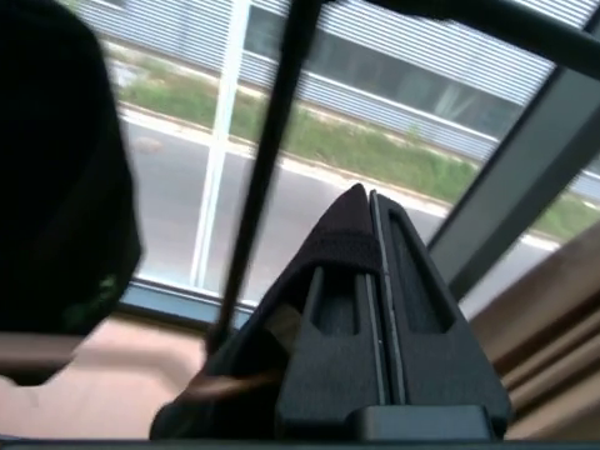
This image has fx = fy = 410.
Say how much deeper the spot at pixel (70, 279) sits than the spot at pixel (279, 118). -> 9.9 inches
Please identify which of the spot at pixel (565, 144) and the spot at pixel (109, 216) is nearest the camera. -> the spot at pixel (109, 216)
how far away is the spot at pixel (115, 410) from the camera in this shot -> 42.4 inches
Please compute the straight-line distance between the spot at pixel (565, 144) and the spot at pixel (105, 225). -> 26.9 inches
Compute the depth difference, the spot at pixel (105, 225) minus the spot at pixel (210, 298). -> -33.2 inches
